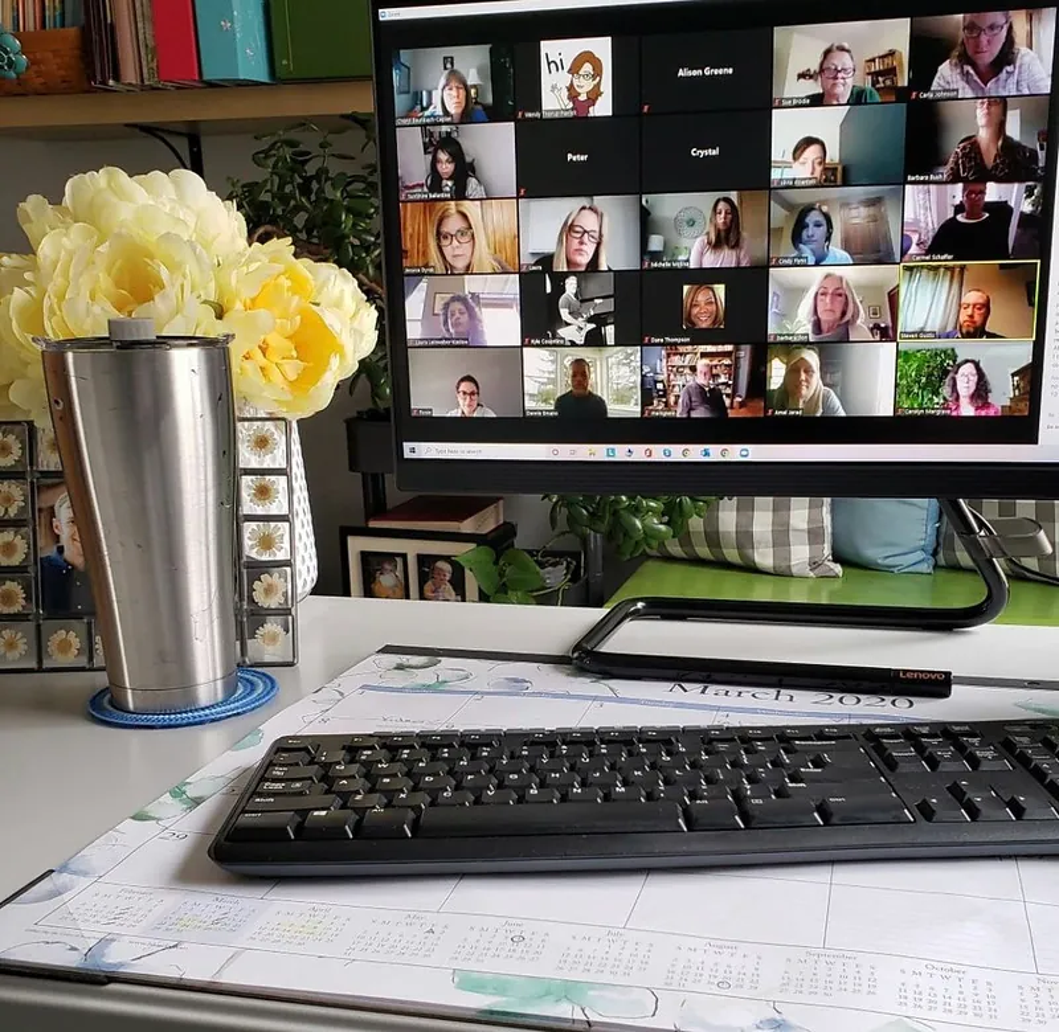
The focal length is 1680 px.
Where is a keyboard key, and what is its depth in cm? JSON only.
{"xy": [553, 819], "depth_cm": 73.4}
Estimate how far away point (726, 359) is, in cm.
94.1
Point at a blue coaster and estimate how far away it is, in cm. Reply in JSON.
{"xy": [233, 707], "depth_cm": 90.7}
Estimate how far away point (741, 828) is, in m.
0.728
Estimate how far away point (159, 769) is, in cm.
83.8
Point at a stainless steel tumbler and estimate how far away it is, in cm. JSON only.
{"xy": [154, 507], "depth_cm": 87.4}
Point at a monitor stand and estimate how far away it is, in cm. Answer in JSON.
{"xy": [809, 614], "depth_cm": 103.1}
